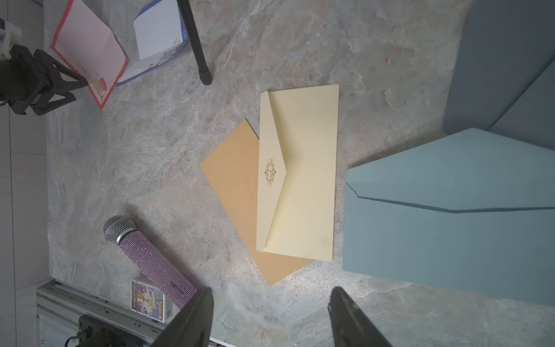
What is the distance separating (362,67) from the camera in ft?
0.820

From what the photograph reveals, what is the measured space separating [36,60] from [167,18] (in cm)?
24.1

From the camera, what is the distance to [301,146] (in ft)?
0.919

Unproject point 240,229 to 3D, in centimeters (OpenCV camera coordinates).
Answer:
(-4.5, 6.9, 31.8)

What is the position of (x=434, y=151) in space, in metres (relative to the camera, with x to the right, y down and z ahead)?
(0.190, -0.035, 0.221)

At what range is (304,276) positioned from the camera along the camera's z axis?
283 millimetres

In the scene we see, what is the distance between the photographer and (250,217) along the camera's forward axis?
12.19 inches

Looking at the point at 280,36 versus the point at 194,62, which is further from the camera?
the point at 194,62

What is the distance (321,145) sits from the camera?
0.885ft

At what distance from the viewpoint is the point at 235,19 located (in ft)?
1.025

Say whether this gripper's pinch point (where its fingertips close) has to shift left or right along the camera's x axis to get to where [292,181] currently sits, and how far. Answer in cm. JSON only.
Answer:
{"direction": "right", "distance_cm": 3.4}

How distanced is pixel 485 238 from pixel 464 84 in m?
0.158

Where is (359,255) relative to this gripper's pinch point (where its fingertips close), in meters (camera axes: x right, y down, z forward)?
(0.119, 0.037, 0.160)

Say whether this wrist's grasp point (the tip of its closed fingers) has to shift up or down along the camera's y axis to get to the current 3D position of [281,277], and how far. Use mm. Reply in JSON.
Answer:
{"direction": "down", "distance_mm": 82}

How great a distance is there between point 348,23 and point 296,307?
373mm

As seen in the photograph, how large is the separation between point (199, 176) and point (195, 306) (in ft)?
0.948

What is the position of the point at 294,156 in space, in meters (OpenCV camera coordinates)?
(0.037, -0.038, 0.284)

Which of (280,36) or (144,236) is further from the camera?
(144,236)

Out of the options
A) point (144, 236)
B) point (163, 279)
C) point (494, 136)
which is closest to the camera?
point (494, 136)

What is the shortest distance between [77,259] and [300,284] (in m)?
0.556

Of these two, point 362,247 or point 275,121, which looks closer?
point 362,247

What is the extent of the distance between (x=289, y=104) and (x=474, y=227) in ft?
0.848

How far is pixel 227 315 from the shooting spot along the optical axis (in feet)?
1.085

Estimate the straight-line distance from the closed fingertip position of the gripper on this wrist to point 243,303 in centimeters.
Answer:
26.4

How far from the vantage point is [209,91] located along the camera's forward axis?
334 millimetres

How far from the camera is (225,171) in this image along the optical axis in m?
0.326

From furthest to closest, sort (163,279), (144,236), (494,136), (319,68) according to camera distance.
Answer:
1. (144,236)
2. (163,279)
3. (319,68)
4. (494,136)
